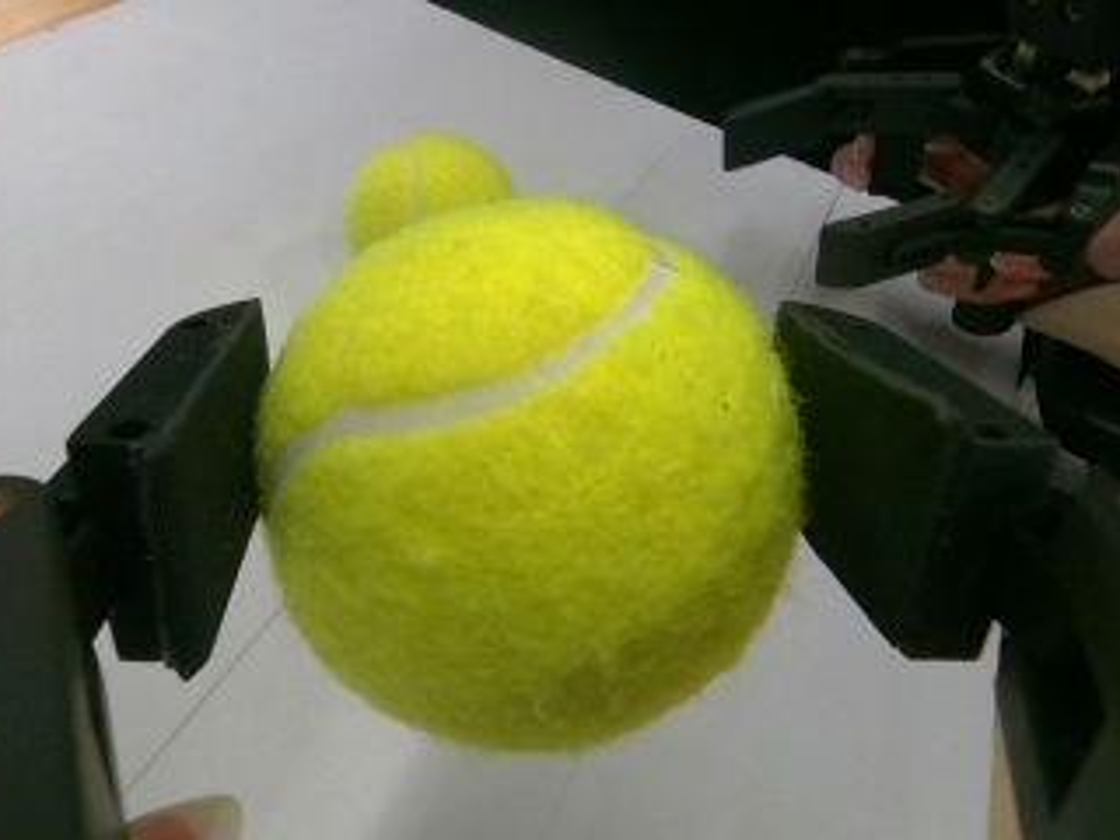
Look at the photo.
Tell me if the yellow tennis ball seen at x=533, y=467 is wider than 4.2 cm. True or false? True
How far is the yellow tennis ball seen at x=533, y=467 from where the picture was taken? 7.4 cm
